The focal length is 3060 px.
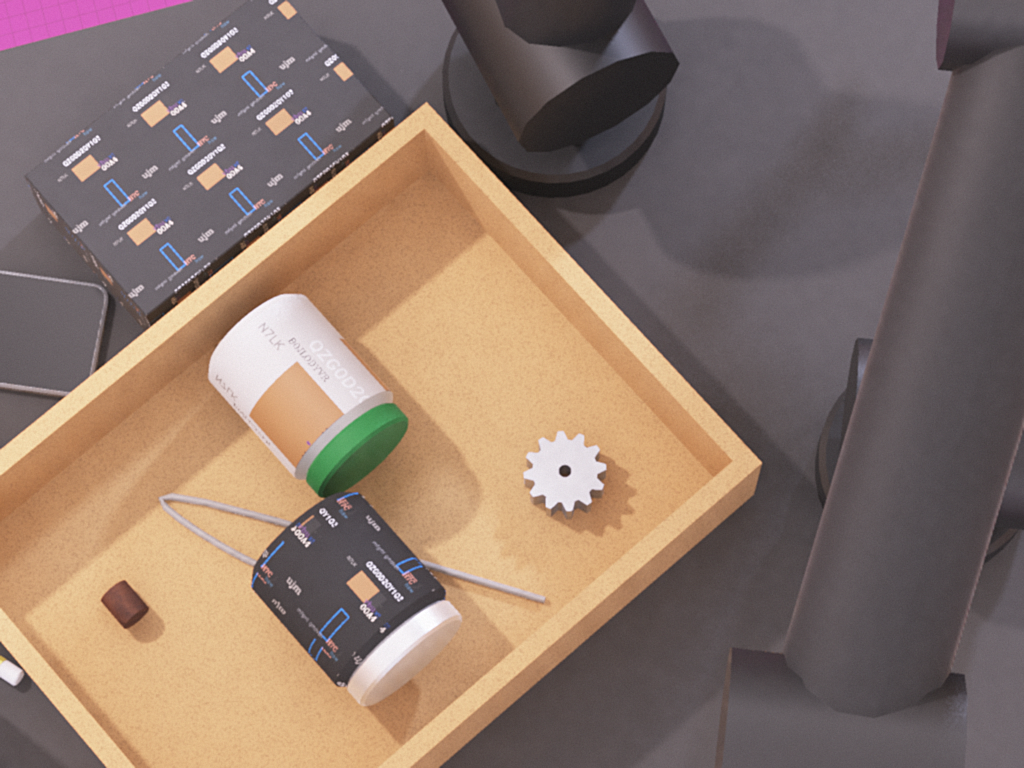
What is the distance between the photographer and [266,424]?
180.9 cm

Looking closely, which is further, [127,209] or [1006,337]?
[127,209]

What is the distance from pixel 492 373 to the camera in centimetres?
187.8

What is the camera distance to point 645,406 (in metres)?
1.871

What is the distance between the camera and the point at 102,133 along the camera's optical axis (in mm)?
1858

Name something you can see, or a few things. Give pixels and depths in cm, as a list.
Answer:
- jar (307,394): 179.6 cm
- cylinder (124,604): 182.1 cm

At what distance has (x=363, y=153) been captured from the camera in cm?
187.1

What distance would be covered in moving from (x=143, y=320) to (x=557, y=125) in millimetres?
279

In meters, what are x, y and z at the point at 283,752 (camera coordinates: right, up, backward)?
(-0.135, -0.218, -1.814)

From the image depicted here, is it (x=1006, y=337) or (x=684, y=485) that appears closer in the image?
(x=1006, y=337)

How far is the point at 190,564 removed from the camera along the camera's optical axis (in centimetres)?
184.7

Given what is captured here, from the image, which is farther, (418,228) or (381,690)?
(418,228)

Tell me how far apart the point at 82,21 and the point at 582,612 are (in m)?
1.166

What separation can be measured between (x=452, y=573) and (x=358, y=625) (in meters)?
0.109

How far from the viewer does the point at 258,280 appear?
1847 mm

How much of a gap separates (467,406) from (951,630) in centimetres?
52.5

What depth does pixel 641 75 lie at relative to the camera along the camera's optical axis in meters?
1.796

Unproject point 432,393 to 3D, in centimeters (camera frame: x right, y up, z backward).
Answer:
(-4.9, -0.6, -187.5)
